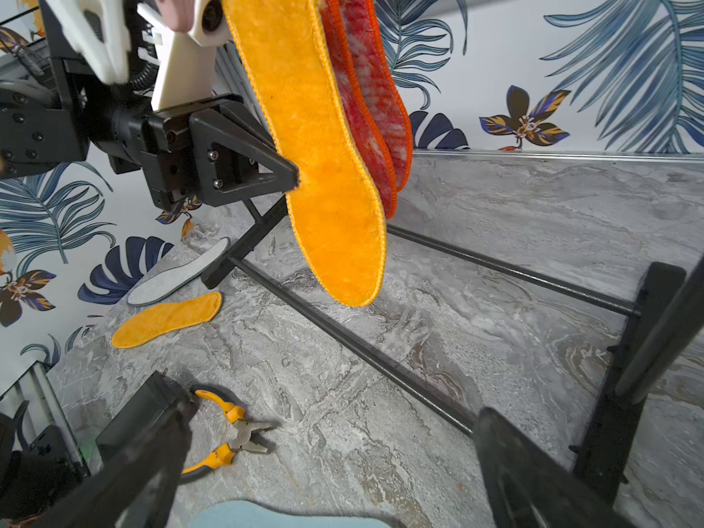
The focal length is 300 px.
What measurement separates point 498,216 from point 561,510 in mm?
449

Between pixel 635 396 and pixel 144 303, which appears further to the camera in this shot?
pixel 144 303

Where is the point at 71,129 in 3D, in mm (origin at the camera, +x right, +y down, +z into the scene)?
(-229, -103, 224)

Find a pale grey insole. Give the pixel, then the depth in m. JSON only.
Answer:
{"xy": [180, 273], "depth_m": 0.607}

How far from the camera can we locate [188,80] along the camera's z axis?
0.702 feet

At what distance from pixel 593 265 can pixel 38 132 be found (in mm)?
571

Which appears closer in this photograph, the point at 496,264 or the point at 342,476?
the point at 342,476

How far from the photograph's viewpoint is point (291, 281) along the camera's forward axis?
506 mm

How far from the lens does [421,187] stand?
560 millimetres

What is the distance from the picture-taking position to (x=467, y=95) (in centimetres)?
54.1

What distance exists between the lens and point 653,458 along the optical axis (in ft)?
0.858

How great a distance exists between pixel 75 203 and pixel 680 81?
3.309 feet

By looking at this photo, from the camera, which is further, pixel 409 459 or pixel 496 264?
pixel 496 264

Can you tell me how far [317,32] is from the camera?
0.175 m

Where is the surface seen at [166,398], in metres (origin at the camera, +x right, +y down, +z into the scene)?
(-0.244, 0.164, 0.374)

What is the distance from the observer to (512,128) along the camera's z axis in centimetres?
54.4

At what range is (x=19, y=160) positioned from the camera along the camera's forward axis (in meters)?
0.219

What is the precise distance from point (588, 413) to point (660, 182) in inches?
12.80
